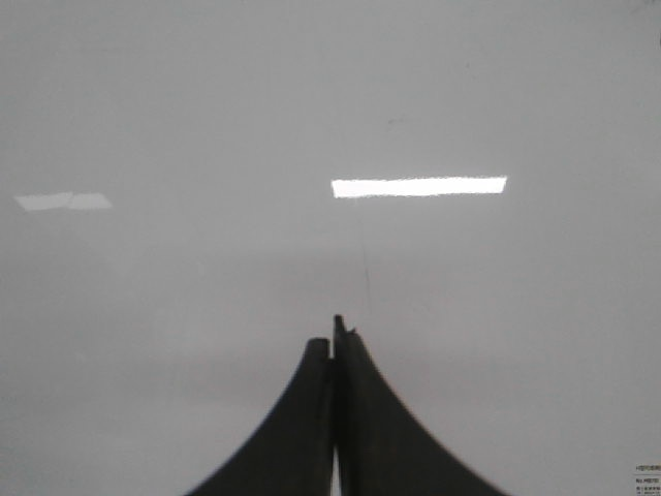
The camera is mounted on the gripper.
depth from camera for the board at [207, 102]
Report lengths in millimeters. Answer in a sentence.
Looking through the camera, the board at [207, 102] is about 322 mm away.
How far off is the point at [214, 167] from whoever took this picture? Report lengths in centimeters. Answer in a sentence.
The estimated depth of the point at [214, 167] from the camera is 31.9 cm.
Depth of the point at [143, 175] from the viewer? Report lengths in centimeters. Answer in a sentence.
From the lens, the point at [143, 175] is about 32.4 cm away.
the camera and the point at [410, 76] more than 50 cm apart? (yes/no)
no
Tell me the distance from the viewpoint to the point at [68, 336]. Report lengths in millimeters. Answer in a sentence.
The distance between the lens and the point at [68, 336] is 328 mm.
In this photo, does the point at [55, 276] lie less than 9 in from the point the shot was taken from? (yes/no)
no
